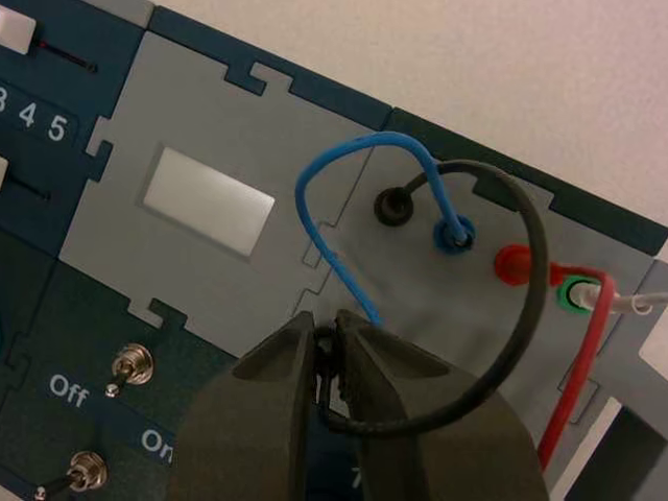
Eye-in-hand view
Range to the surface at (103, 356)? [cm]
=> 17.7 centimetres
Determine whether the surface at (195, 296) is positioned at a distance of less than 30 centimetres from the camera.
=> yes
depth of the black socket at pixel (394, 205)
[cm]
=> 15.8 centimetres
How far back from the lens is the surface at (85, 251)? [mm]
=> 174 millimetres
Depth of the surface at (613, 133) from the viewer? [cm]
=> 15.9 centimetres
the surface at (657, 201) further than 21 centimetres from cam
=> no
